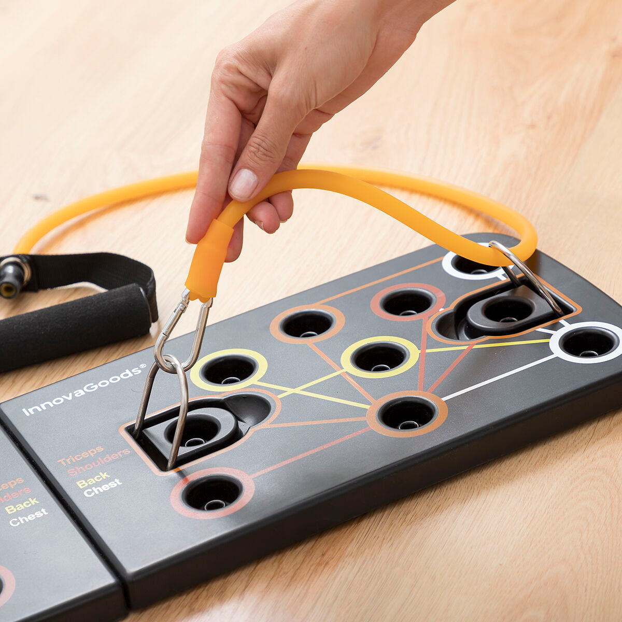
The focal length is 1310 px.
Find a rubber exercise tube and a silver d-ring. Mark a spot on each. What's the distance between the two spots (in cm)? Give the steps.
Rubber exercise tube: pixel (308, 179), depth ≈ 64.9 cm
Silver d-ring: pixel (181, 406), depth ≈ 61.3 cm
Offset across the image ≈ 12.5 cm
Depth offset = 64.9 − 61.3 = 3.6 cm
Total distance = √(offset across the image² + depth offset²) = √(12.5² + 3.6²) = 13.0 cm
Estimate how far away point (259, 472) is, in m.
0.606
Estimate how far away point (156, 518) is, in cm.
58.5
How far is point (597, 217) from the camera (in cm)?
81.9
